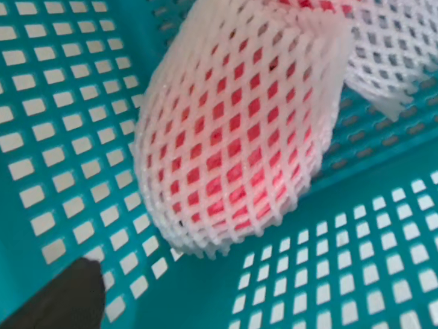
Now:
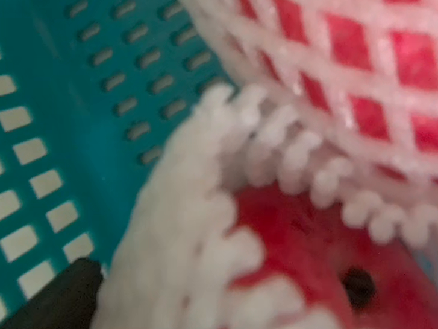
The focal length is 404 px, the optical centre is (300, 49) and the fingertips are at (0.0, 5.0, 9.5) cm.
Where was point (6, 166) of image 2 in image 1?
[96, 28]
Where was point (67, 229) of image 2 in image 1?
[124, 70]
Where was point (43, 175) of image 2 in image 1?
[113, 40]
